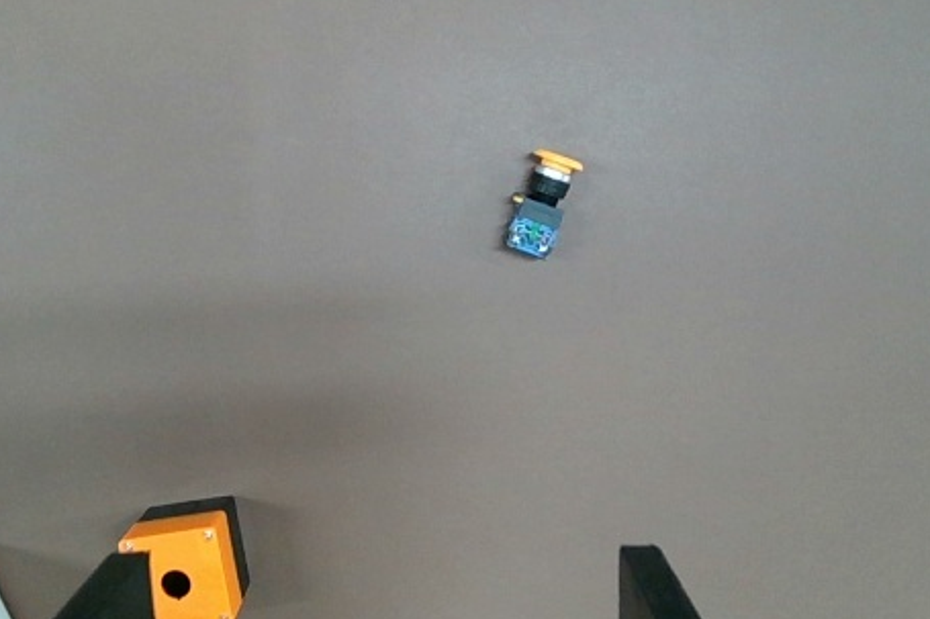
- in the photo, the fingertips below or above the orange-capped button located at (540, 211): Below.
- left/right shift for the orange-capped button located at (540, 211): Right 0.09 metres.
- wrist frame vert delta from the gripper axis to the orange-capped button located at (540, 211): Up 0.06 metres.
